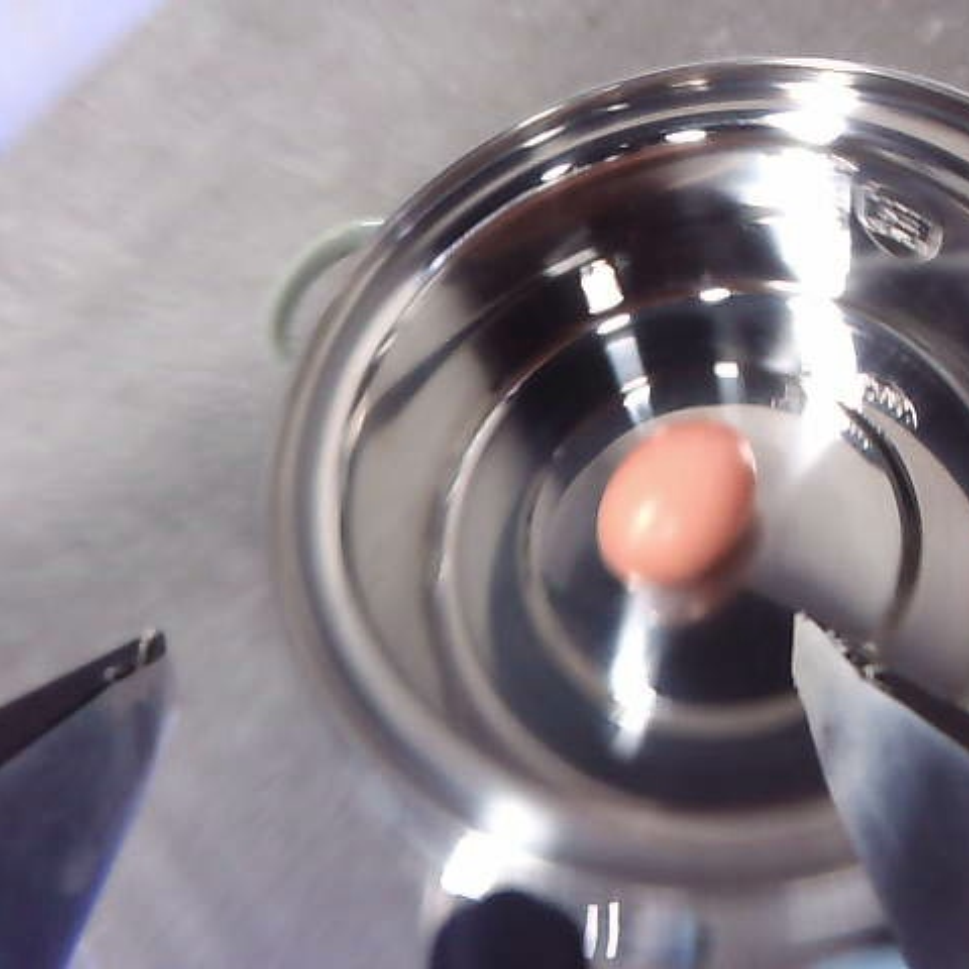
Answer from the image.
### Is it false that the egg @ x=679, y=507 sits right of the photo's centre?
no

### From the camera's view, would pushing the steamer @ x=420, y=465 on its right side make it slide toward the egg @ x=679, y=507?
no

